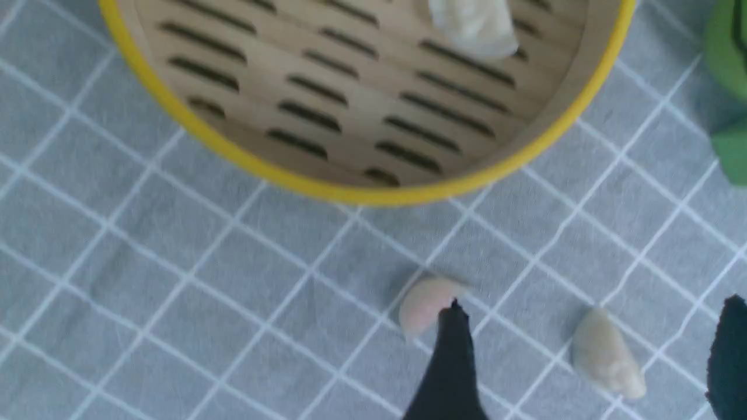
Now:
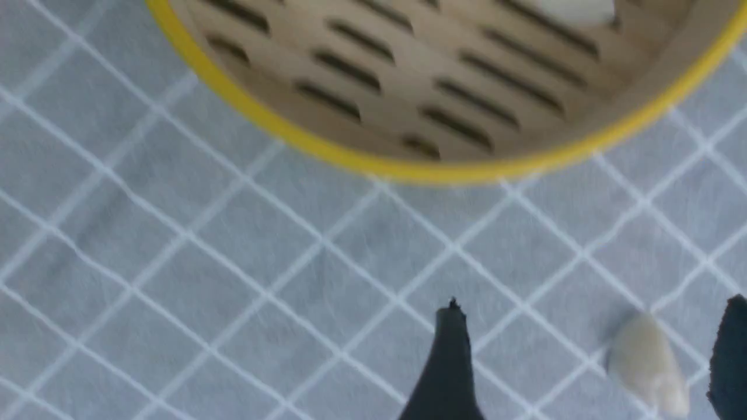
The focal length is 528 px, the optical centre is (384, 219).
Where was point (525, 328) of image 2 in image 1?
[496, 333]
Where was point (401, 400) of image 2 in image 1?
[397, 413]
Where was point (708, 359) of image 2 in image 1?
[662, 343]
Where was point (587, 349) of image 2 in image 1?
[552, 347]
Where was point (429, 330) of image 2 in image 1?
[415, 343]
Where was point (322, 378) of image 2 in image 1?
[318, 399]
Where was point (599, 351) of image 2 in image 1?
[563, 348]
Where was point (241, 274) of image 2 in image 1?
[238, 308]
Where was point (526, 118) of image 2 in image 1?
[465, 143]
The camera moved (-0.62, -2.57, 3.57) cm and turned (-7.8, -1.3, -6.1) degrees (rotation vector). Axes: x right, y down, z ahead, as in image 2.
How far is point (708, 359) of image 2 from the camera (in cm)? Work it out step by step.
Match in image 1: (662, 343)
Lens distortion: small
Corrected for the turn = (662, 343) rotated by (7.8, 1.3, 6.1) degrees = (659, 299)
Disparity in y = 299 - 359 = -60 px
Pixels from centre = 299 - 219 = 80 px
Depth = (focal length · move down - pixels from centre · move ahead) / disparity = (528 · (-2.57) - 80 · 3.57) / (-60) = (-1356.96 - 285.6) / (-60) = -1642.56 / (-60) = 27.4 cm
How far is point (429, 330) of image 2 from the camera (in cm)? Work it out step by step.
Match in image 1: (415, 343)
Lens distortion: small
Corrected for the turn = (415, 343) rotated by (7.8, 1.3, 6.1) degrees = (417, 272)
Disparity in y = 272 - 330 = -58 px
Pixels from centre = 272 - 219 = 53 px
Depth = (focal length · move down - pixels from centre · move ahead) / disparity = (528 · (-2.57) - 53 · 3.57) / (-58) = (-1356.96 - 189.21) / (-58) = -1546.17 / (-58) = 26.7 cm
